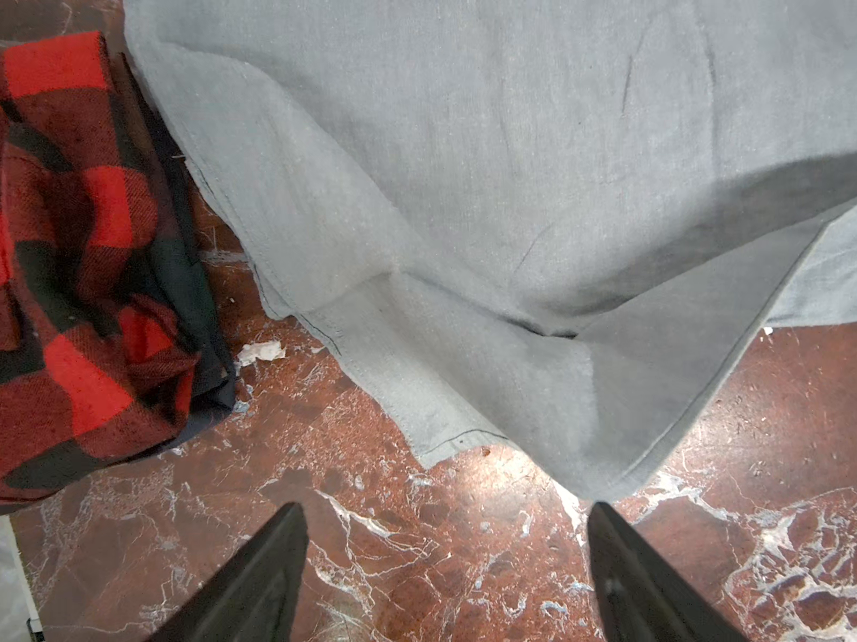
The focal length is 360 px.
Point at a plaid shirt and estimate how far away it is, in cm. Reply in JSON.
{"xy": [65, 364], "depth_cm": 15.6}
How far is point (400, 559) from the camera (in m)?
0.230
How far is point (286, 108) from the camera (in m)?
0.194
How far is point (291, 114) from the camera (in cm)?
19.3
